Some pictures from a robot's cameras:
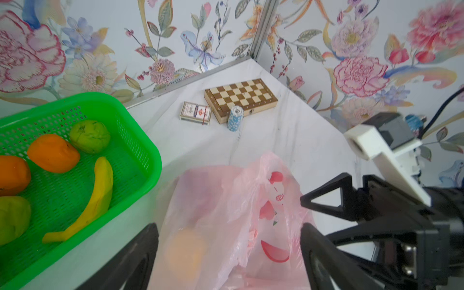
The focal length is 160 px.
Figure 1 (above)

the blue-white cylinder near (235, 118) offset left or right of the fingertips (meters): 0.02 right
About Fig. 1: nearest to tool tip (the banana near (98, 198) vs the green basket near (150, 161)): green basket
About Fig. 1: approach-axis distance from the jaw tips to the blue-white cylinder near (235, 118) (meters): 0.38
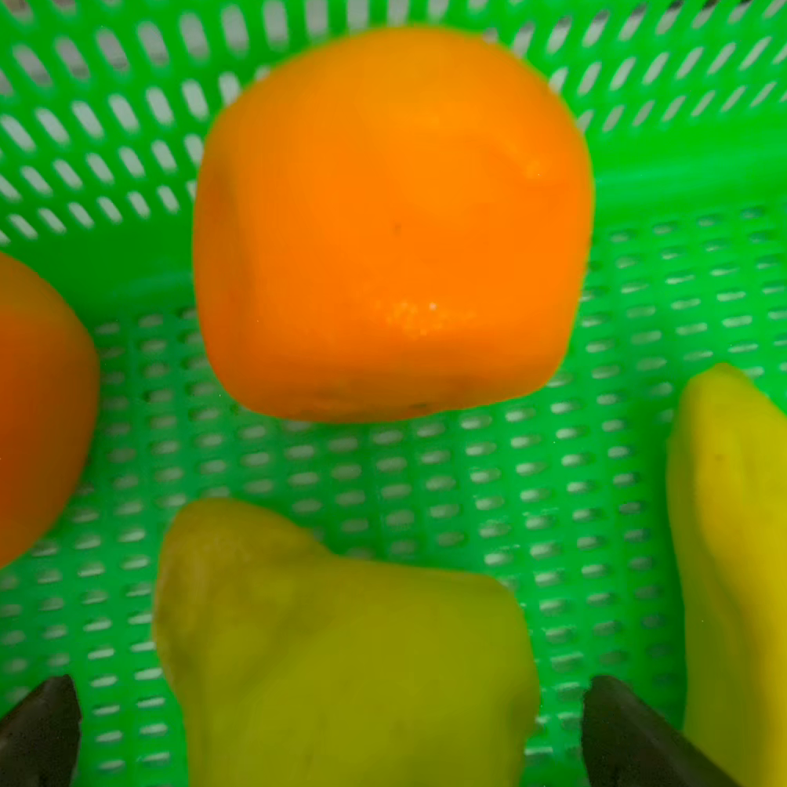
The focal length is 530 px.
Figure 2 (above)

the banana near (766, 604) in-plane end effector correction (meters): 0.09 right; 0.01 up
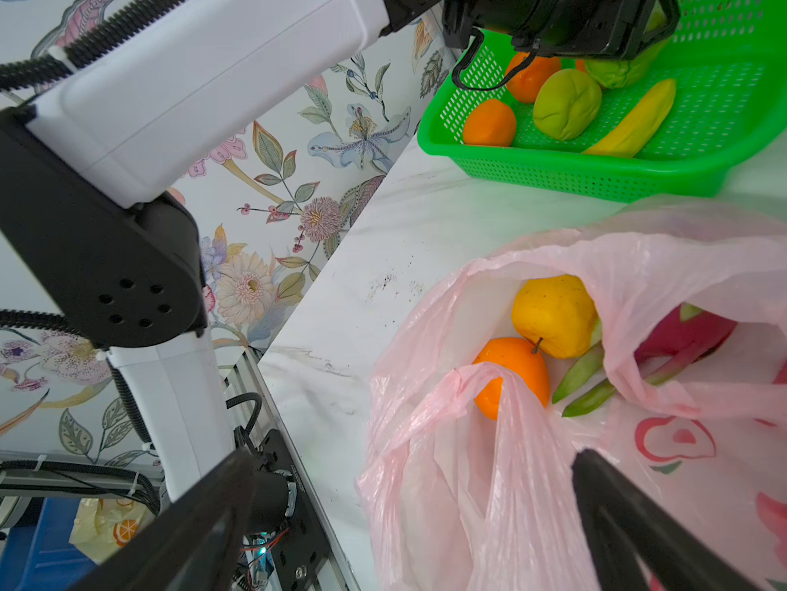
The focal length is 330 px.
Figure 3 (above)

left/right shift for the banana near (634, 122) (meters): 0.24 right
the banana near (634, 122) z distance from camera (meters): 0.34
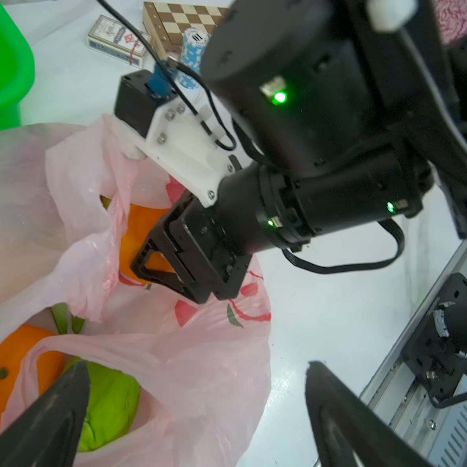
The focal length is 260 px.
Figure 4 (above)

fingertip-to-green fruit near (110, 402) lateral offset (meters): 0.07 left
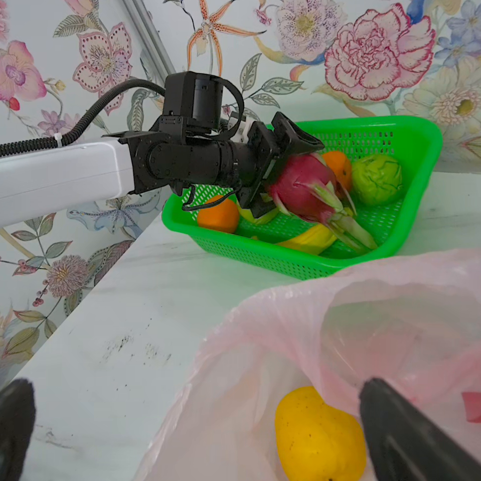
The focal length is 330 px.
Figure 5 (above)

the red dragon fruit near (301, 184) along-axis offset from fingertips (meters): 0.32
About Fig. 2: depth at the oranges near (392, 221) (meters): 0.07
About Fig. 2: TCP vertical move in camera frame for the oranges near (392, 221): up
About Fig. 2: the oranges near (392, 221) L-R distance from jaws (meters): 0.01 right
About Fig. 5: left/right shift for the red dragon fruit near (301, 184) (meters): 0.14 right
